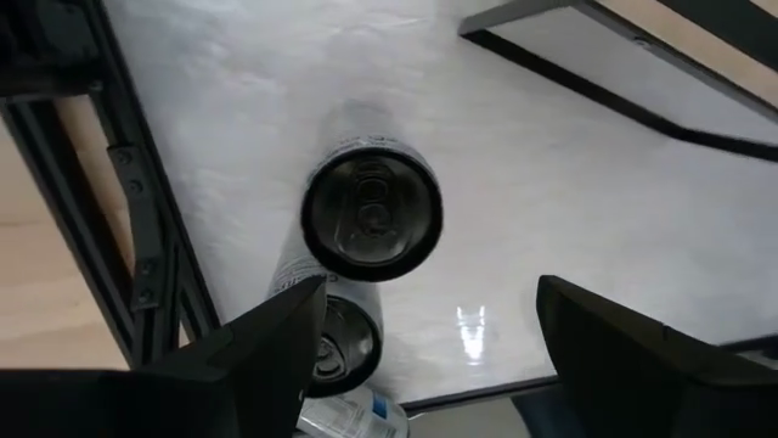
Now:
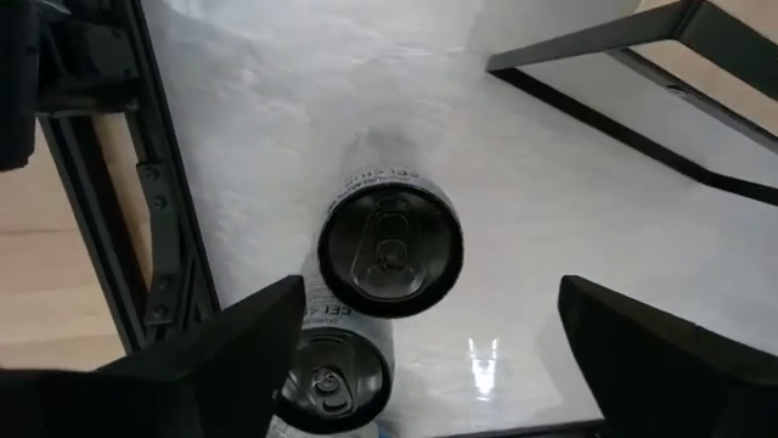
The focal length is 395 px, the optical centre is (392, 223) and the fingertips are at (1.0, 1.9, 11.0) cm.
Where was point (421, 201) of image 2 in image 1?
[399, 165]
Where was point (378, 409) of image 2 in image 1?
[370, 371]
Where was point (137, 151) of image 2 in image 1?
[107, 134]
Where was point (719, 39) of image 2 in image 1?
out of view
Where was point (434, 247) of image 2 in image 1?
[415, 210]
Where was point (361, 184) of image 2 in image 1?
[339, 151]
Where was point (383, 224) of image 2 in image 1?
[363, 189]
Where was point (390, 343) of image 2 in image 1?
[378, 307]
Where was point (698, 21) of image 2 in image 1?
out of view
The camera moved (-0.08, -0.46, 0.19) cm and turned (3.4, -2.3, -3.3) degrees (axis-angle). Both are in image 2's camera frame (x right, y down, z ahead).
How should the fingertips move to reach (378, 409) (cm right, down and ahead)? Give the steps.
Match in image 1: (370, 371)
Lens distortion: small, but there's too little parallax to triangulate reliably
Estimated depth ≈ 16.4 cm
Right of the camera = (x − centre x) × depth / focal length = (378 − 392) × 16.4 / 395 = -0.6 cm
Down from the camera = (y − centre y) × depth / focal length = (409 − 223) × 16.4 / 395 = 7.7 cm
Offset = (right, down, depth) − fingertips = (-0.6, 7.7, 16.4) − (1.0, 1.9, 11.0) = (-1.6, 5.8, 5.4) cm
Between the fingers? no
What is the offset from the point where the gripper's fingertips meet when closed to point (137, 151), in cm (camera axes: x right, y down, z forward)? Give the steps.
Match in image 1: (107, 134)
Lens distortion: small
Corrected for the turn = (107, 134) rotated by (-3.4, 2.3, 3.3) degrees = (138, 145)
Disparity in y = 145 − 151 = -6 px, too small to triangulate
Estimated depth ≈ 25.7 cm
Right of the camera ≈ -16.8 cm
Down from the camera ≈ -4.7 cm
Offset = (right, down, depth) − fingertips = (-16.8, -4.7, 25.7) − (1.0, 1.9, 11.0) = (-17.8, -6.6, 14.7) cm
Between the fingers? no
